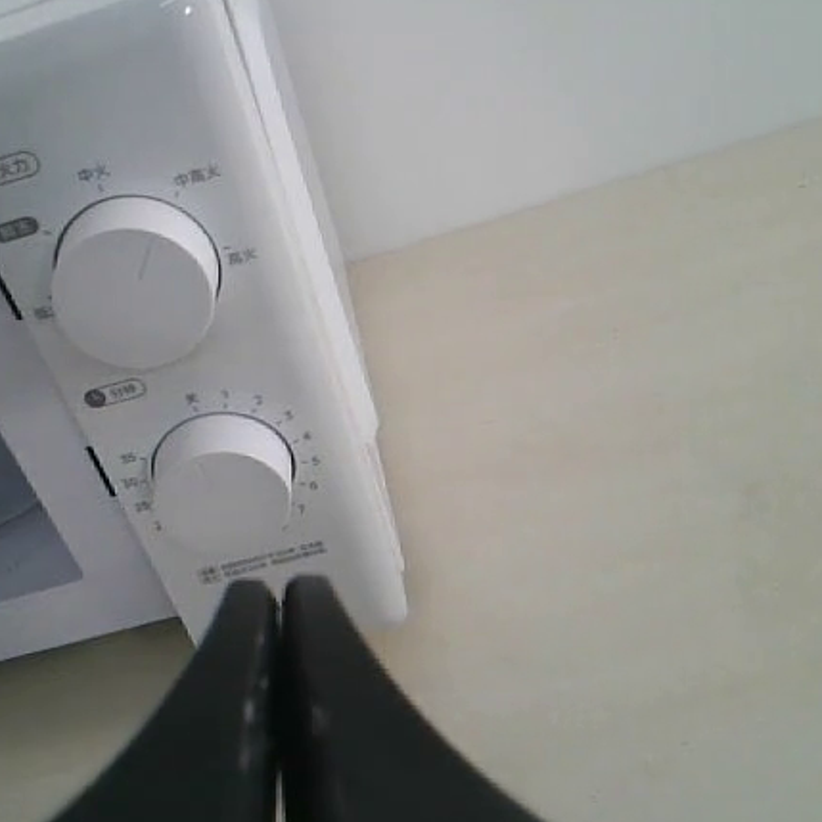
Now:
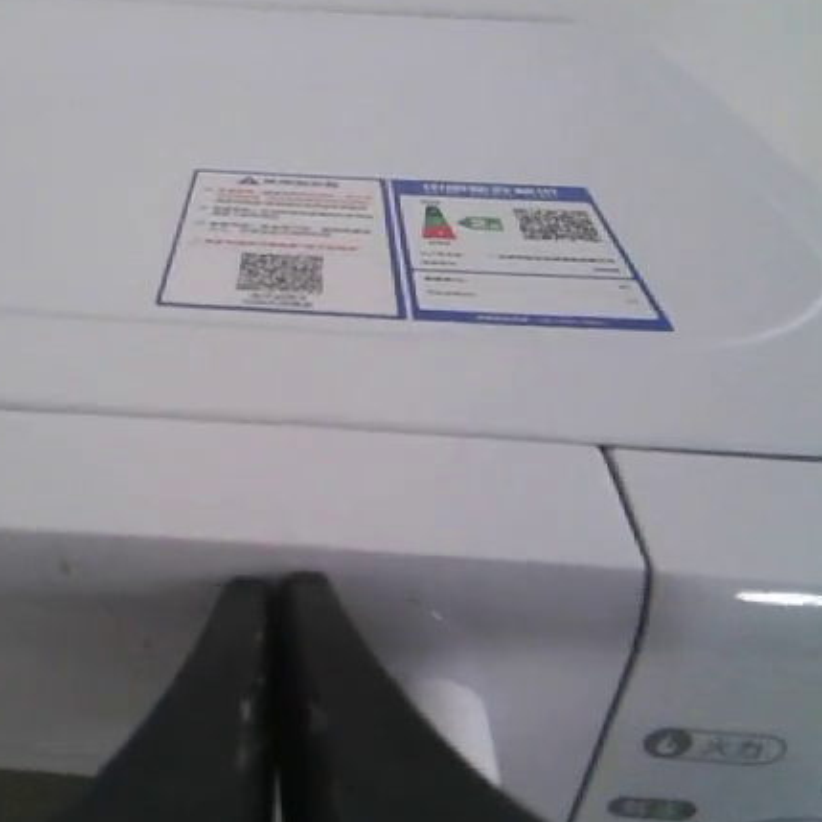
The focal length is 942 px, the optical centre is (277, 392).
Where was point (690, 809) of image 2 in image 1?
[33, 221]
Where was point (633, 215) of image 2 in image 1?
out of view
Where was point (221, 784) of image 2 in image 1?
on the gripper
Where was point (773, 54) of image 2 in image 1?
out of view
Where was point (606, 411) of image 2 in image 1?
out of view
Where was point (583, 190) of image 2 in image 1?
out of view
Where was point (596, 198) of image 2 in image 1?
out of view
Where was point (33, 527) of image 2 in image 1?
out of view
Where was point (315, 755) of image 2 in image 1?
on the gripper
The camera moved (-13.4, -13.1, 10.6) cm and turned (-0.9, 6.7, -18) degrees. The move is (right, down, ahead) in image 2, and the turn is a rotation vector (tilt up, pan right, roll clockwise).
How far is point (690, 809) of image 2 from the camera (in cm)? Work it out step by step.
Match in image 1: (33, 221)
Lens distortion: small
Corrected for the turn = (33, 221) rotated by (0.9, -6.7, 18) degrees = (-17, 112)
Parallax in x = -17 - 690 = -707 px
Pixels from centre = -17 - 277 = -294 px
Depth = (focal length · move right - pixels from centre · move ahead) / parallax = (942 · (-13.4) - (-294) · 10.6) / (-707) = (-12622.8 - (-3116.4)) / (-707) = -9506.4 / (-707) = 13.4 cm
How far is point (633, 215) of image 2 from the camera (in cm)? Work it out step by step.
Match in image 1: out of view, so can't triangulate
Estimated depth ≈ 20.1 cm
